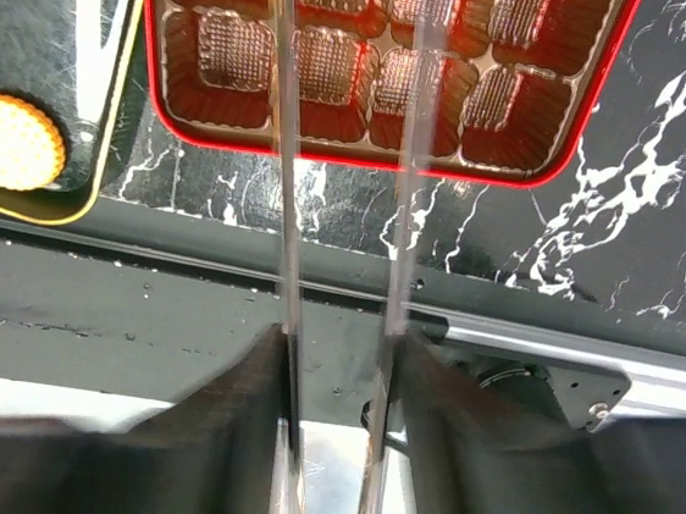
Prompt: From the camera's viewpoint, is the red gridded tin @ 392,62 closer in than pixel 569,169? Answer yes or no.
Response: Yes.

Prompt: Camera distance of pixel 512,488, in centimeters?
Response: It's about 4.8 cm away.

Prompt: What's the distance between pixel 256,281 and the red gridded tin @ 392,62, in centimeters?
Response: Best guess: 16.0 cm.

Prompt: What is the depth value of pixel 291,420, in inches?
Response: I'd estimate 5.3 in.

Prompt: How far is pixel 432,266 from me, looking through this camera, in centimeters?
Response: That's 31.2 cm.

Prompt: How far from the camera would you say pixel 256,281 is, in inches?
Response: About 12.5 in from the camera.

